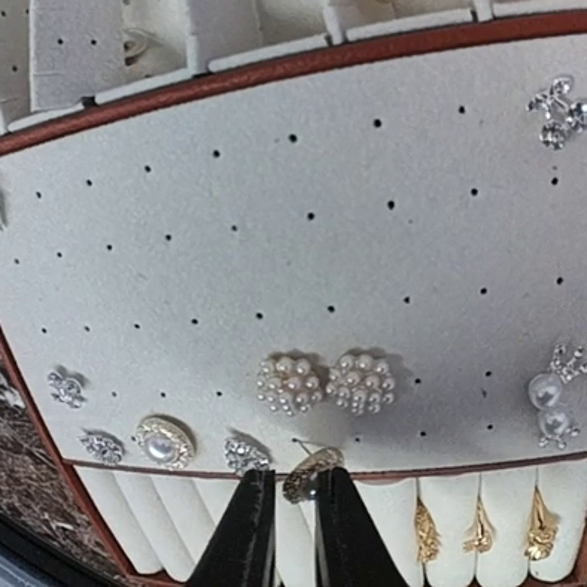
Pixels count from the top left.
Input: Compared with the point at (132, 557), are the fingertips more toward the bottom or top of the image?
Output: The fingertips are nearer the top of the image than the point at (132, 557).
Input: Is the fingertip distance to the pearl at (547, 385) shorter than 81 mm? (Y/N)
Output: Y.
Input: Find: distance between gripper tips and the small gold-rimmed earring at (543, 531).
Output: Measured at the fingertips, my distance to the small gold-rimmed earring at (543, 531) is 6.9 cm.
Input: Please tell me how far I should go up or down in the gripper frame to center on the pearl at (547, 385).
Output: For the arm to point straight at the pearl at (547, 385), its up/down shift in the gripper's frame is 2.1 cm up.
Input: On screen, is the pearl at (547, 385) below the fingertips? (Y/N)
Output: N.
